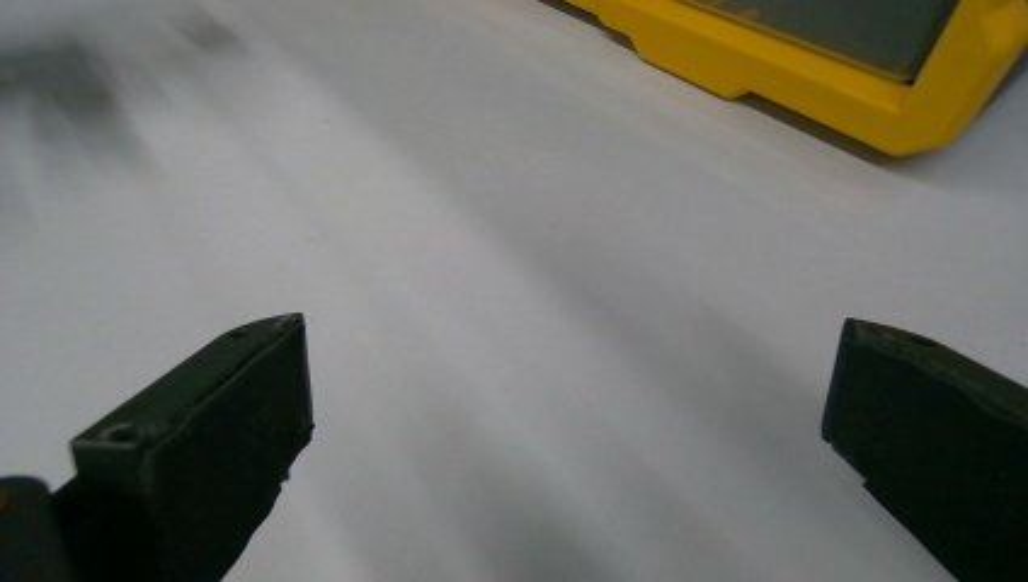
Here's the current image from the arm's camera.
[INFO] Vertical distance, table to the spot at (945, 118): 2.6 cm
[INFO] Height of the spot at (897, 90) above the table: 2.4 cm
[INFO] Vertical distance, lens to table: 13.9 cm
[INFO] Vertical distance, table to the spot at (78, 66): 0.0 cm
